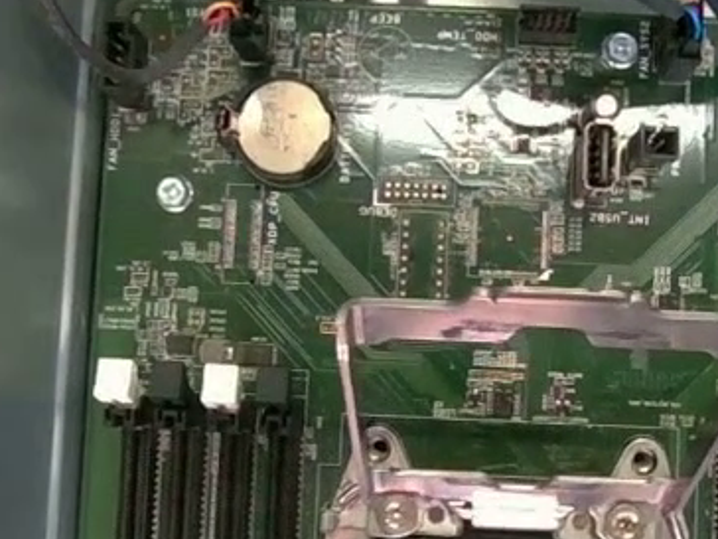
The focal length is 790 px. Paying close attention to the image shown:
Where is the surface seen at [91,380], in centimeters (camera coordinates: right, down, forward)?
(-5.6, 2.4, 17.0)

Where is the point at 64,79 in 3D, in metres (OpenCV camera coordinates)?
(-0.059, -0.038, 0.166)

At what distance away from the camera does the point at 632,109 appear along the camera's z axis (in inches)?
6.59

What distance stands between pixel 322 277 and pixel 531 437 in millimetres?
56

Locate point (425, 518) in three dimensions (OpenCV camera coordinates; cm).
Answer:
(1.3, 5.0, 15.5)

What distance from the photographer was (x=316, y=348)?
0.551 feet

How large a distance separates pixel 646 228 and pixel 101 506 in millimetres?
129

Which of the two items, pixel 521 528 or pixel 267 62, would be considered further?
pixel 267 62

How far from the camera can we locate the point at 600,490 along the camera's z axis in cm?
15.4

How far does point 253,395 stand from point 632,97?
0.336ft

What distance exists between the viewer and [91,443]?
0.17m

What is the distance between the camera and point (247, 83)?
17.6 centimetres

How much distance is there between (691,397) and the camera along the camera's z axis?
158 millimetres

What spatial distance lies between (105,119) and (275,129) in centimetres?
3.9

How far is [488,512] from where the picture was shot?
0.501ft

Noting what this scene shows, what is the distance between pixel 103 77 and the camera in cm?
16.8

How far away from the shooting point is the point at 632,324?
0.16 m

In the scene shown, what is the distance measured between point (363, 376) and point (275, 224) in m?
0.04

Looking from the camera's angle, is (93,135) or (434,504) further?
(93,135)

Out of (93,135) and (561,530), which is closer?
(561,530)

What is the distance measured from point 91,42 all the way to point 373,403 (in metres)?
0.10
